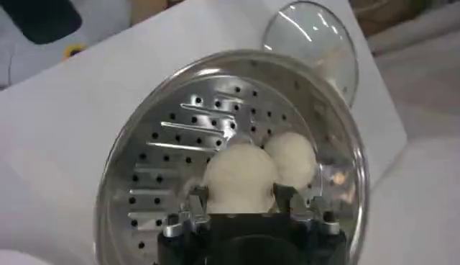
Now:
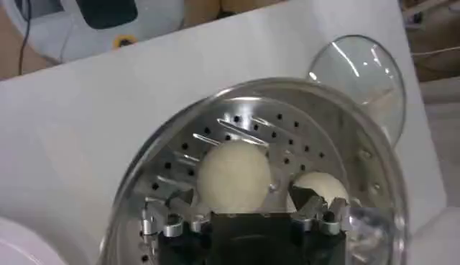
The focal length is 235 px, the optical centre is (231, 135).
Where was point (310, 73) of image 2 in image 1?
[265, 45]
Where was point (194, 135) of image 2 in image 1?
[162, 123]
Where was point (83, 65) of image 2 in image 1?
[35, 81]
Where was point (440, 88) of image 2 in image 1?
[388, 38]
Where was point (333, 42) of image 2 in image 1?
[280, 11]
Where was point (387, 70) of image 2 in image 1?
[335, 31]
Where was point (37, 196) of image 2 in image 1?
[22, 220]
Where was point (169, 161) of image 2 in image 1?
[142, 152]
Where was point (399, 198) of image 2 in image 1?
[354, 138]
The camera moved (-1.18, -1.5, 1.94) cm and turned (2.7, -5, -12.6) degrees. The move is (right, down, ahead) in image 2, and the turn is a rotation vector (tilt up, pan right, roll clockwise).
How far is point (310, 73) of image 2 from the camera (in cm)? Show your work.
Same point in image 1: (265, 45)
Lens distortion: small
Corrected for the turn = (265, 45) rotated by (-2.7, 5, 12.6) degrees = (303, 68)
Shift in x = 303 - 310 = -7 px, too small to triangulate
Depth ≈ 47.5 cm
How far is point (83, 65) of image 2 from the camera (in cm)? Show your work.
Same point in image 1: (35, 81)
Lens distortion: small
Corrected for the turn = (35, 81) rotated by (-2.7, 5, 12.6) degrees = (83, 59)
Shift in y = 59 - 65 = -6 px, too small to triangulate
Depth ≈ 33.7 cm
